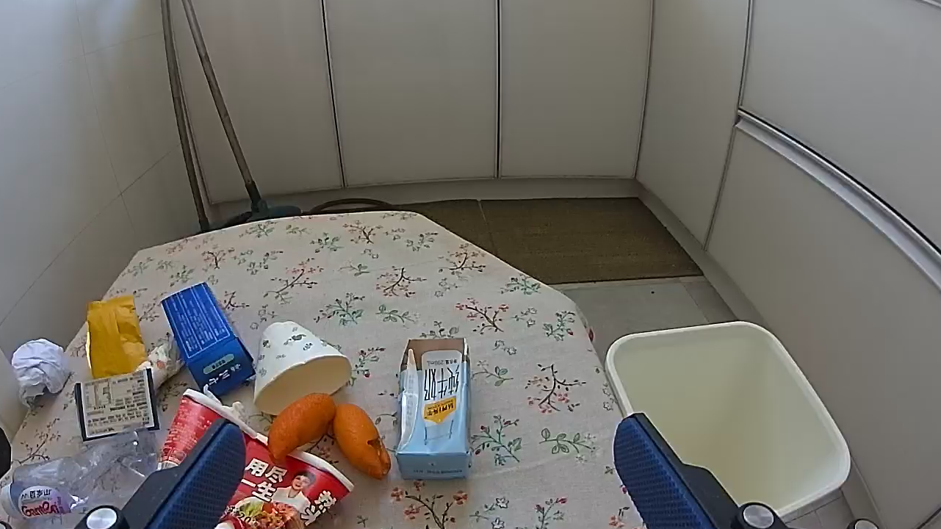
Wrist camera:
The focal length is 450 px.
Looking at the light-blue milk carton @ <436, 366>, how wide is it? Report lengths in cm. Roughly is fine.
around 5 cm
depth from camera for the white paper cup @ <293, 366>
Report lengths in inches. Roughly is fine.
around 14 in
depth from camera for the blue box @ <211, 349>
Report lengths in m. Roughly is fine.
around 0.38 m
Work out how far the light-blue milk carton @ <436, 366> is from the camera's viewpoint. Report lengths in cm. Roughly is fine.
around 37 cm
